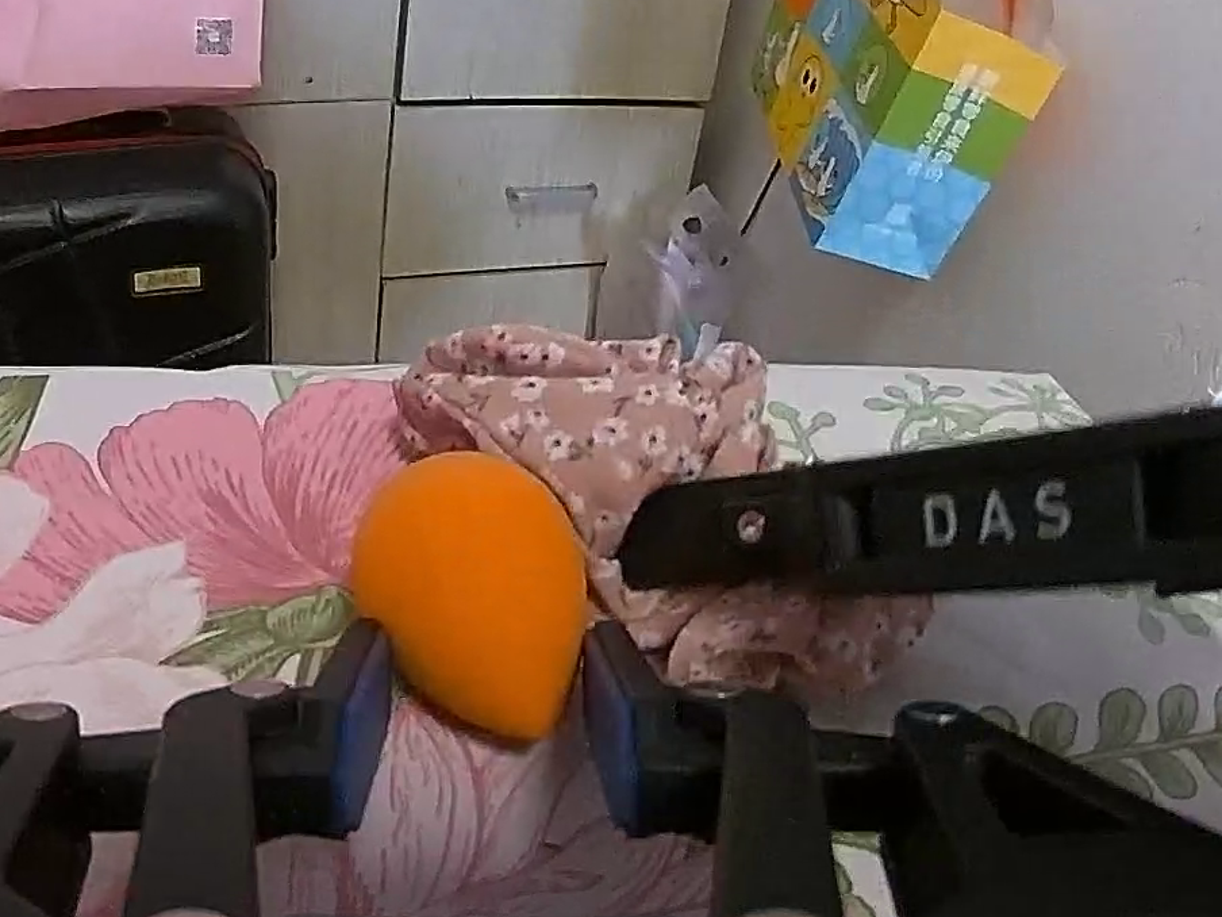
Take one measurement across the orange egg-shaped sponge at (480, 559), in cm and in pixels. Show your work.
True size ~ 3.9 cm
Edge pixels: (431, 703), (513, 466)
Size in the image = sqrt((513 - 431)**2 + (703 - 466)**2) = 251 px
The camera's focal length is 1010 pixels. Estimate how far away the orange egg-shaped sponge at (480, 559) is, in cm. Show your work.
Depth = focal length * true size / size in the image = 1010 * 3.9 / 251 = 15.7 cm
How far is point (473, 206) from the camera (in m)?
1.003
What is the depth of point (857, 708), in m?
0.178
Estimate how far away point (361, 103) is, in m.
0.898
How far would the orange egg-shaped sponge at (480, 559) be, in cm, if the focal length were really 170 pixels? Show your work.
Depth = focal length * true size / size in the image = 170 * 3.9 / 251 = 2.6 cm
